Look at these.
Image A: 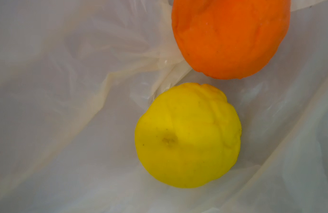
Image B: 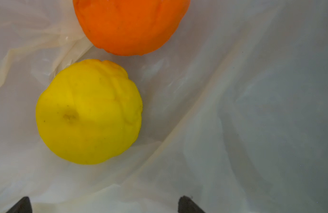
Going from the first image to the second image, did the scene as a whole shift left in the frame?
Yes
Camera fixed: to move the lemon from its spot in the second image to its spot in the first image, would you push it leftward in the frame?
No
